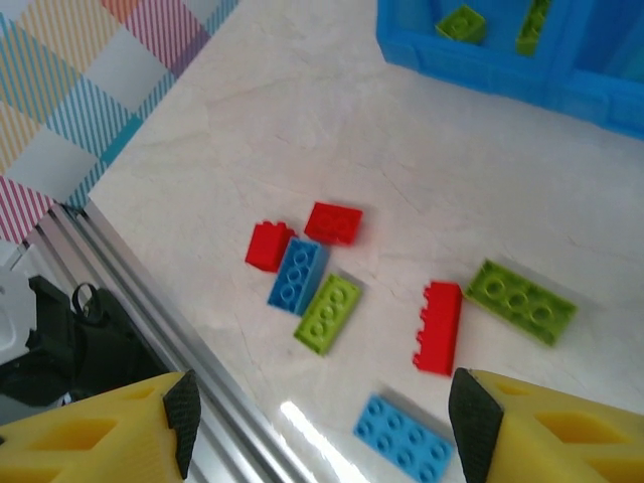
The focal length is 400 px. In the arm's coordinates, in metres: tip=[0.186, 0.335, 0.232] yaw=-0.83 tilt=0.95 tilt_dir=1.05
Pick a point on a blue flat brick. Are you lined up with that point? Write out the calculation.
Blue flat brick: at (408, 436)
Going straight down, the gripper lands at: (446, 411)
Gap right in the image ≈ -0.023 m
Gap up in the image ≈ -0.015 m
Image right, in the arm's axes = (cos(yaw), sin(yaw)) = (cos(-0.83), sin(-0.83)) = (0.675, -0.738)
Image up, in the arm's axes = (-sin(yaw), cos(yaw)) = (0.738, 0.675)
Move = gap right × image right + gap up × image up = -0.023 × (0.675, -0.738) + (-0.015) × (0.738, 0.675) = (-0.027, 0.007) m
Target = tip + move = (0.186, 0.335) + (-0.027, 0.007) = (0.159, 0.342) m
Length of the move = √((-0.027)² + 0.007²) = 0.028 m
Lined up (within 0.02 m)? 0.028 ≥ 0.02, so no
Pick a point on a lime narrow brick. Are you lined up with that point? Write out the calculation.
Lime narrow brick: at (327, 313)
Going straight down, the gripper lands at: (446, 411)
Gap right in the image ≈ -0.085 m
Gap up in the image ≈ 0.078 m
Image right, in the arm's axes = (cos(yaw), sin(yaw)) = (cos(-0.83), sin(-0.83)) = (0.675, -0.738)
Image up, in the arm's axes = (-sin(yaw), cos(yaw)) = (0.738, 0.675)
Move = gap right × image right + gap up × image up = -0.085 × (0.675, -0.738) + 0.078 × (0.738, 0.675) = (0.000, 0.115) m
Target = tip + move = (0.186, 0.335) + (0.000, 0.115) = (0.186, 0.450) m
Length of the move = √(0.000² + 0.115²) = 0.115 m
Lined up (within 0.02 m)? 0.115 ≥ 0.02, so no
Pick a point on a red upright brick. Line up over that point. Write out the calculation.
Red upright brick: at (438, 326)
Going straight down, the gripper lands at: (446, 411)
Gap right in the image ≈ 0.006 m (measured parallel to the ground, though from here the point appears left of the landing spot)
Gap up in the image ≈ 0.053 m
Image right, in the arm's axes = (cos(yaw), sin(yaw)) = (cos(-0.83), sin(-0.83)) = (0.675, -0.738)
Image up, in the arm's axes = (-sin(yaw), cos(yaw)) = (0.738, 0.675)
Move = gap right × image right + gap up × image up = 0.006 × (0.675, -0.738) + 0.053 × (0.738, 0.675) = (0.043, 0.031) m
Target = tip + move = (0.186, 0.335) + (0.043, 0.031) = (0.229, 0.366) m
Length of the move = √(0.043² + 0.031²) = 0.053 m
Already lined up (within 0.02 m)? 0.053 ≥ 0.02, so no
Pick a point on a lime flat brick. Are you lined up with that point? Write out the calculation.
Lime flat brick: at (522, 300)
Going straight down, the gripper lands at: (446, 411)
Gap right in the image ≈ 0.061 m
Gap up in the image ≈ 0.067 m
Image right, in the arm's axes = (cos(yaw), sin(yaw)) = (cos(-0.83), sin(-0.83)) = (0.675, -0.738)
Image up, in the arm's axes = (-sin(yaw), cos(yaw)) = (0.738, 0.675)
Move = gap right × image right + gap up × image up = 0.061 × (0.675, -0.738) + 0.067 × (0.738, 0.675) = (0.091, 0.000) m
Target = tip + move = (0.186, 0.335) + (0.091, 0.000) = (0.277, 0.335) m
Length of the move = √(0.091² + 0.000²) = 0.091 m
Lined up (within 0.02 m)? 0.091 ≥ 0.02, so no
